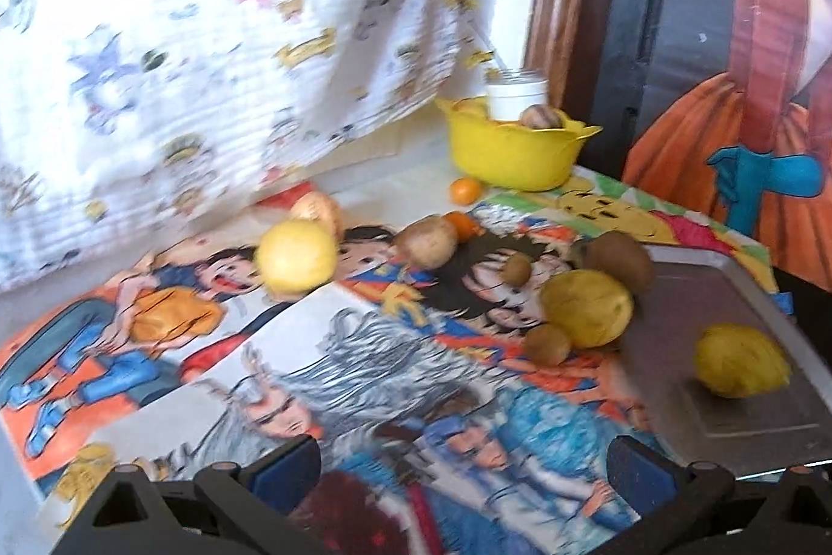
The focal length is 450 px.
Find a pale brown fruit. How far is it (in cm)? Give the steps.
Position in the image: (427, 241)
Endpoints: (400, 258), (456, 230)
Size in the image = √((456 - 400)² + (258 - 230)²) = 63 px
True size ≈ 5.0 cm
Depth = focal length × true size / size in the image = 450 × 5.0 / 63 = 35.7 cm
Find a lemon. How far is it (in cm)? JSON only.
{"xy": [298, 259], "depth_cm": 28.9}
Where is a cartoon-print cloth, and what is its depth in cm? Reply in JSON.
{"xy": [351, 370], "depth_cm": 25.2}
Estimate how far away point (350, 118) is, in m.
0.430
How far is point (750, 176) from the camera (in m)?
0.723
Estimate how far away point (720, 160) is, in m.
0.739
